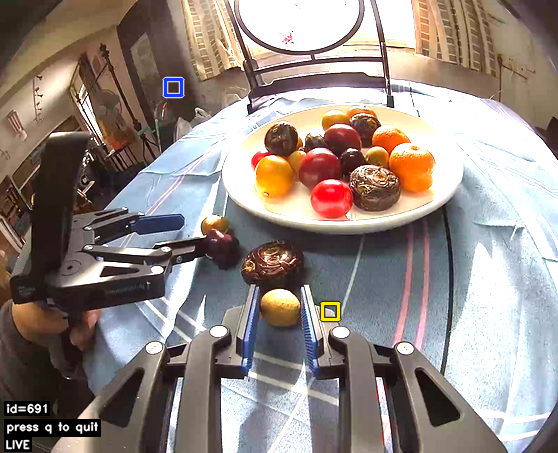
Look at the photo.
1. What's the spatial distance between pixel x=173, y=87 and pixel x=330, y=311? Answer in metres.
1.785 meters
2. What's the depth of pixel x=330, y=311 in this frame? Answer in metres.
0.095 meters
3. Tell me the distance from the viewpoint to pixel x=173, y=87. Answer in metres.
1.172 meters
